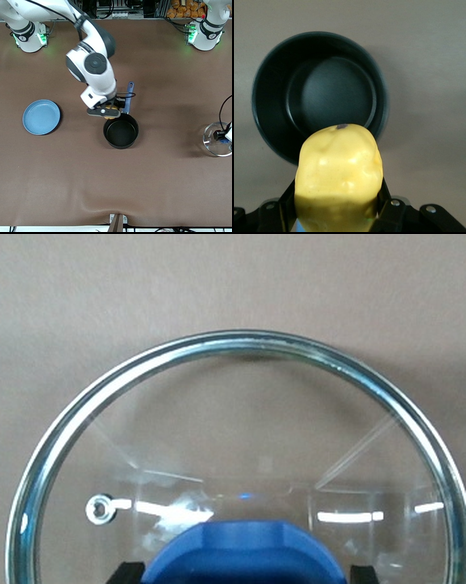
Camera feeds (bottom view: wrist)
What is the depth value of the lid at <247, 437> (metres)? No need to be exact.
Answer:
About 0.22 m
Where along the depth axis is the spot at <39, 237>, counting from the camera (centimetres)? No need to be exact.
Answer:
About 23 cm
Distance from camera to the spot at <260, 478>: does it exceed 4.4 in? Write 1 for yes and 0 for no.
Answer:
1
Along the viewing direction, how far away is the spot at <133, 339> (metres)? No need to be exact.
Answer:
About 0.23 m
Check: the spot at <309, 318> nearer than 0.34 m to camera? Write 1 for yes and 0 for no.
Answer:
1
